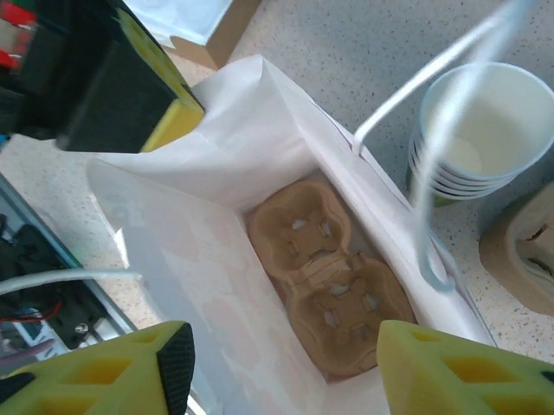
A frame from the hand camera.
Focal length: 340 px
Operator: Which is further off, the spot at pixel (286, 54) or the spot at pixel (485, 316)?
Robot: The more distant is the spot at pixel (286, 54).
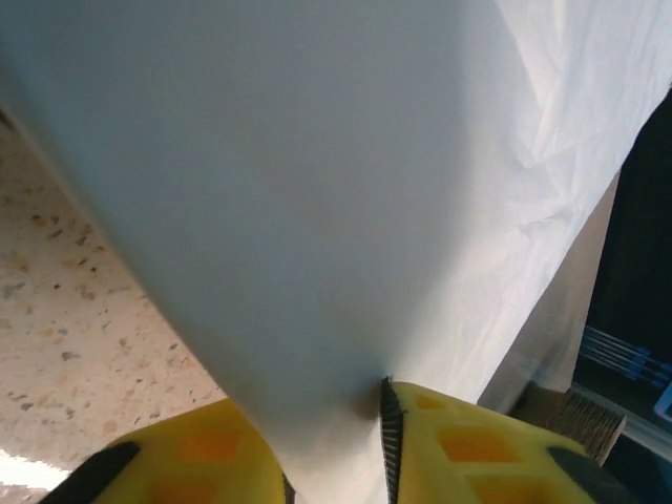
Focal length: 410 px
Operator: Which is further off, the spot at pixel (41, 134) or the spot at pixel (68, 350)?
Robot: The more distant is the spot at pixel (68, 350).
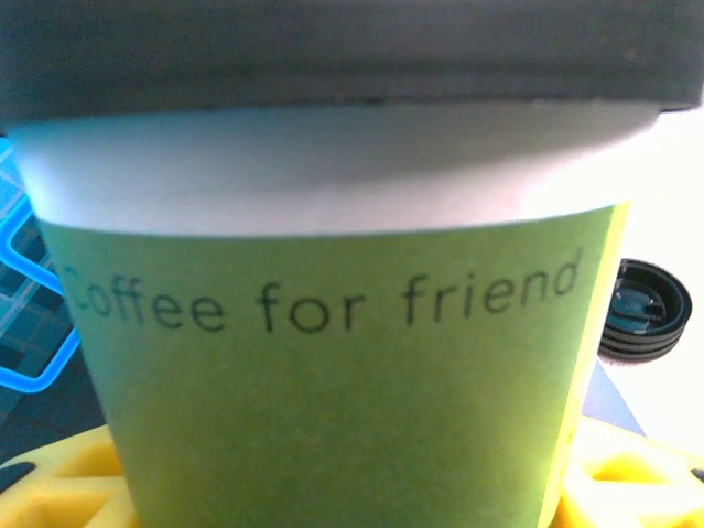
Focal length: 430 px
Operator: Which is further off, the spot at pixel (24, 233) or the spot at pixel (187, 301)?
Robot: The more distant is the spot at pixel (24, 233).
